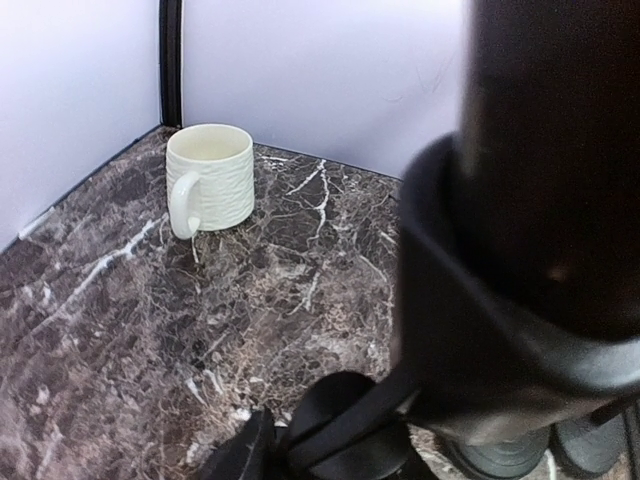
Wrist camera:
### Tell me how far into the scene the surface at column 12, row 266 sits, measured from the camera. Round it.
27 cm

### Tell me how far into the scene the surface at column 173, row 252 sits, measured from the camera. Round it.
33 cm

### Tell me how far into the scene the surface at column 13, row 201 sits, measured from the camera. Round it.
31 cm

